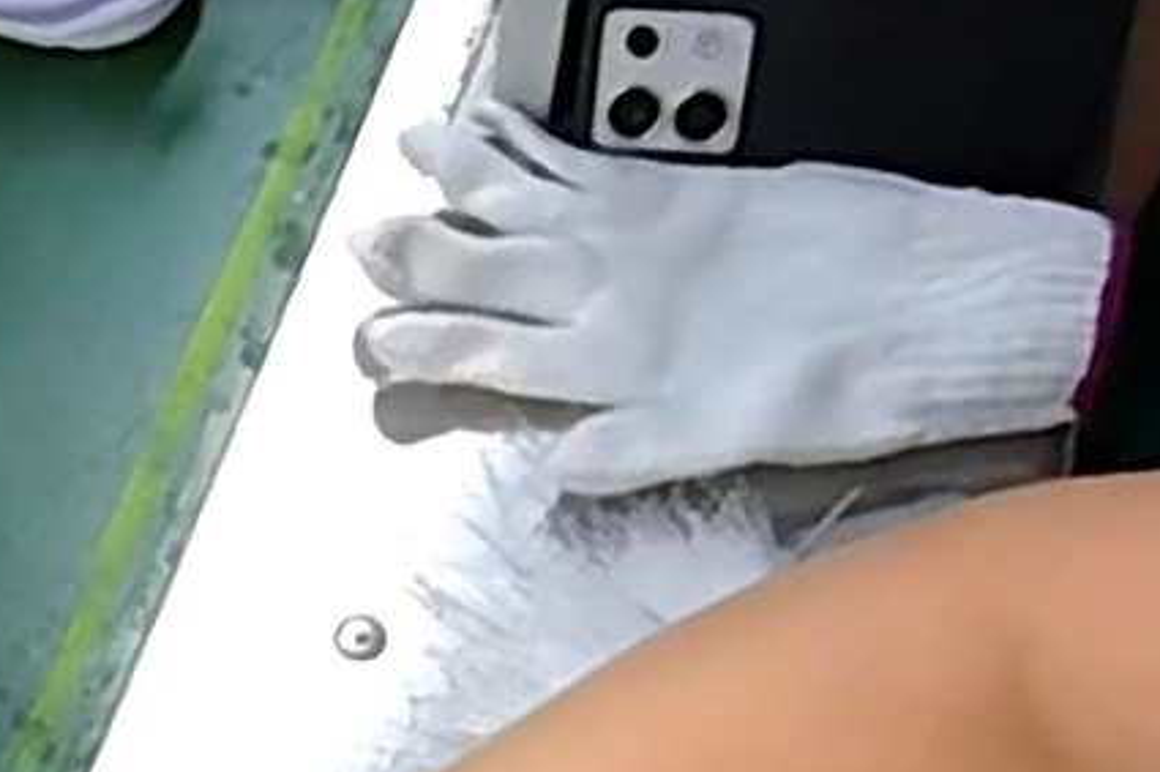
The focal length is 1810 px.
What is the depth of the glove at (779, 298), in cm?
52.9
